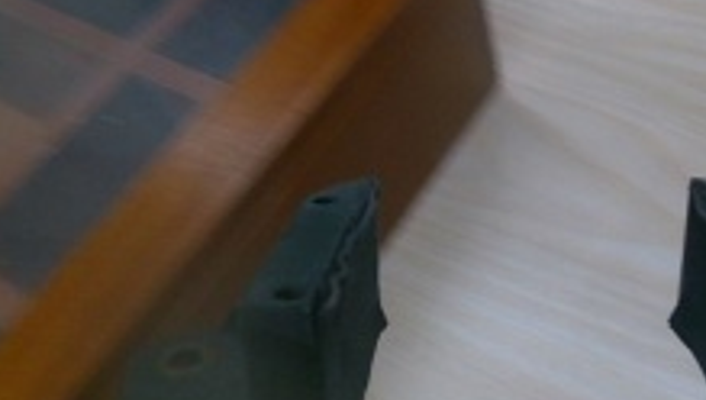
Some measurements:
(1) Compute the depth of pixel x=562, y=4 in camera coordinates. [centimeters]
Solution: 23.3 cm
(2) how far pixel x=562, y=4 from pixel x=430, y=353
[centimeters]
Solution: 12.9 cm
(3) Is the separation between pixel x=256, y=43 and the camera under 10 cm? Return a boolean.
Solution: false
